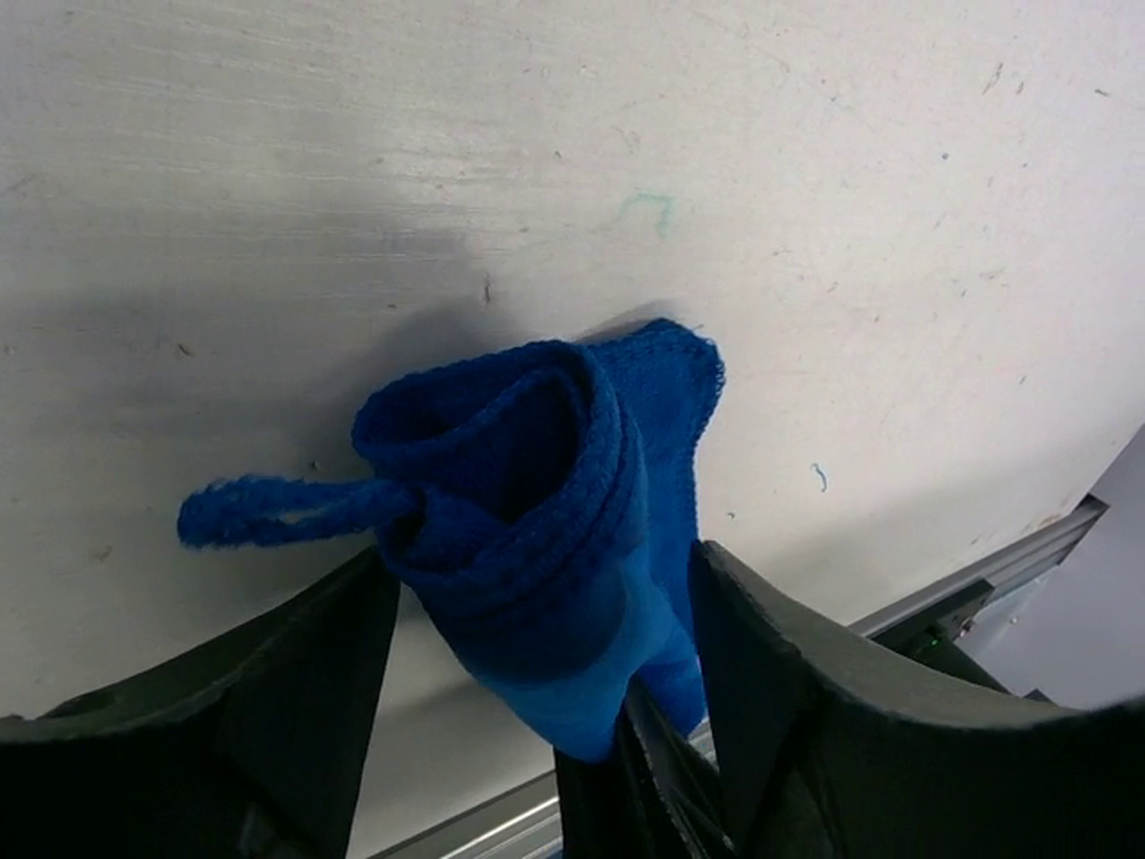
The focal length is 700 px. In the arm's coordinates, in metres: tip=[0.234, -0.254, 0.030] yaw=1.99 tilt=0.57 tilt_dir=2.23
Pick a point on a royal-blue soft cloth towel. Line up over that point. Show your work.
Royal-blue soft cloth towel: pixel (530, 496)
Going straight down, the gripper lands at: (501, 492)
Offset right in the picture ≈ -0.009 m (measured parallel to the ground, though from here the point appears right of the landing spot)
Offset up in the picture ≈ 0.034 m
Picture right, in the arm's axes = (cos(yaw), sin(yaw)) = (cos(1.99), sin(1.99)) = (-0.407, 0.913)
Picture up, in the arm's axes = (-sin(yaw), cos(yaw)) = (-0.913, -0.407)
Move = offset right * picture right + offset up * picture up = -0.009 * (-0.407, 0.913) + 0.034 * (-0.913, -0.407) = (-0.027, -0.022) m
New position = tip + move = (0.234, -0.254) + (-0.027, -0.022) = (0.207, -0.276) m
Length of the move = sqrt((-0.027)^2 + (-0.022)^2) = 0.035 m
Lined up already (within 0.02 m)? 0.035 >= 0.02, so no
